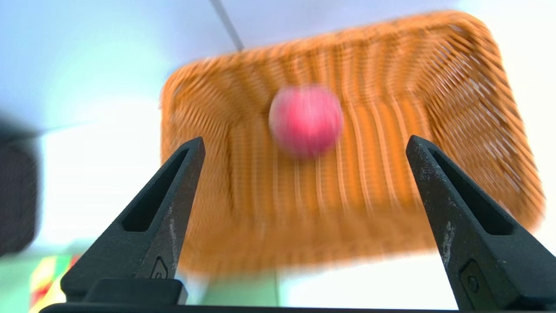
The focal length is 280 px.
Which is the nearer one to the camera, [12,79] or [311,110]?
[311,110]

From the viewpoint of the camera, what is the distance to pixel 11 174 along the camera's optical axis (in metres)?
0.346

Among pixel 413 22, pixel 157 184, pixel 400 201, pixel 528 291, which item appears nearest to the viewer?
pixel 528 291

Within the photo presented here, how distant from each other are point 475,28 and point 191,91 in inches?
10.27

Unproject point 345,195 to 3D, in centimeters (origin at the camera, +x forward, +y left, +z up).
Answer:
(30.2, -6.9, -3.8)

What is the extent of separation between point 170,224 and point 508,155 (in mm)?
240

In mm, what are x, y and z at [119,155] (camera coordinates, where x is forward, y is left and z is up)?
(383, 219, 6)

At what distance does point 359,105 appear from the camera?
1.046 feet

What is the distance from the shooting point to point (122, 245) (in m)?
0.074

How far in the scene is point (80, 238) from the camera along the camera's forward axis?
356 mm

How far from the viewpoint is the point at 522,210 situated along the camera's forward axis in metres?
0.199

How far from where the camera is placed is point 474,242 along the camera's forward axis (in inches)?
3.15

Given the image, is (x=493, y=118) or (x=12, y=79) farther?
(x=12, y=79)

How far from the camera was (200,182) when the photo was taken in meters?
0.281

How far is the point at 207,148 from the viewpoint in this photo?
0.304 metres

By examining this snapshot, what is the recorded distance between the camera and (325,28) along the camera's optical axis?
26.3 cm

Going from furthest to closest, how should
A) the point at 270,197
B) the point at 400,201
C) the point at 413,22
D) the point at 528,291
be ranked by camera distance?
the point at 270,197
the point at 400,201
the point at 413,22
the point at 528,291

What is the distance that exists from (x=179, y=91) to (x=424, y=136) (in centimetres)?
25.6

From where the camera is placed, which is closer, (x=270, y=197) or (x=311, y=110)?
(x=311, y=110)

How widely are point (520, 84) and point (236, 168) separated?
13.44 inches

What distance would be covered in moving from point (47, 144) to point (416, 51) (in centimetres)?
49.4

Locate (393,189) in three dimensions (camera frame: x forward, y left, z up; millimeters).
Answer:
(294, -118, -30)

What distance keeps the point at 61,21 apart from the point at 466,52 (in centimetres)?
35.2
